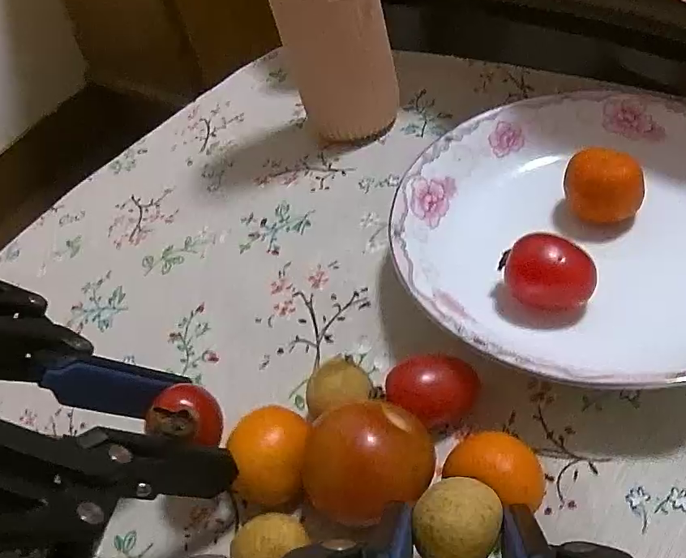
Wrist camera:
Using depth, how far is the point at (x=51, y=298) from the point at (x=510, y=430), in cm? Leave out the unit. Answer: 27.6
is the point at (x=595, y=158) more distant from the lens than the point at (x=407, y=138)
(yes/no) Answer: no
Is the camera closer to the point at (x=327, y=177) than to the point at (x=510, y=430)? (yes/no) Answer: no
Looking at this photo, what's the depth of the point at (x=655, y=520), in cm? Leave out the unit. Answer: 16.4
Depth order question: does the point at (x=51, y=298) come after the point at (x=522, y=139) going away from the camera? (yes/no) Answer: yes
